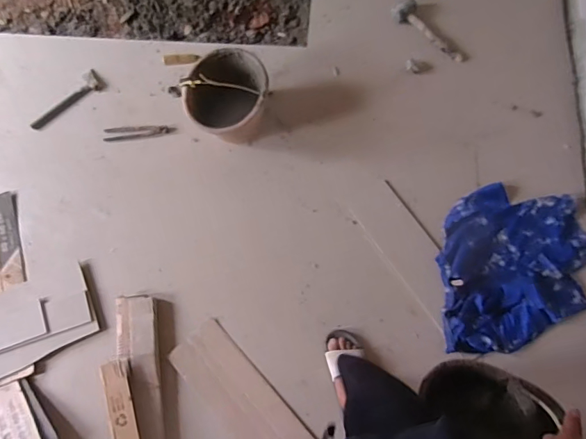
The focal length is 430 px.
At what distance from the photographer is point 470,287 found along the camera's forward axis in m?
1.257

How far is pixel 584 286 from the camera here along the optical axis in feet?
4.167

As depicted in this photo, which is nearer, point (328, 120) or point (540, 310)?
point (540, 310)

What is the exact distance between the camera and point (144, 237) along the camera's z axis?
1422 millimetres

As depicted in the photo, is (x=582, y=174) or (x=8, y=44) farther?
(x=8, y=44)

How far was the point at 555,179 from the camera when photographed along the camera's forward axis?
1423mm

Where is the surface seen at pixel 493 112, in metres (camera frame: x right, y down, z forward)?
(0.708, -0.379, 1.494)

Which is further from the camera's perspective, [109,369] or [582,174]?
[582,174]

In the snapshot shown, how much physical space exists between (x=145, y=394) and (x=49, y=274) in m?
0.505

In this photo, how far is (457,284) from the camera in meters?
1.268

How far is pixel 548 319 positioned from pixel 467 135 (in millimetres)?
665

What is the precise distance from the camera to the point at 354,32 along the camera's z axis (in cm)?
156.5

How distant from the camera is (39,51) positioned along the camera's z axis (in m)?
1.588

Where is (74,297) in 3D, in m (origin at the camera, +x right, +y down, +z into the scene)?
(-0.675, 0.242, 1.354)

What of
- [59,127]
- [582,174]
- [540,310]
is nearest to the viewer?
[540,310]

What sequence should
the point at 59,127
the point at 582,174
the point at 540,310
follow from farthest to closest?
the point at 59,127, the point at 582,174, the point at 540,310

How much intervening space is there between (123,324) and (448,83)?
1339 millimetres

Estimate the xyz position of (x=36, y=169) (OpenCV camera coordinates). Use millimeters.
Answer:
(-879, -173, 1509)

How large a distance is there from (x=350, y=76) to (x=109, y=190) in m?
0.911

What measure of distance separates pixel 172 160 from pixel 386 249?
77.4 cm

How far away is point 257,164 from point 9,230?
2.752 ft

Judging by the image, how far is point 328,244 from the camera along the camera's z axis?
1.381 meters

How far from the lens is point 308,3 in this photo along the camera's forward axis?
1656 millimetres
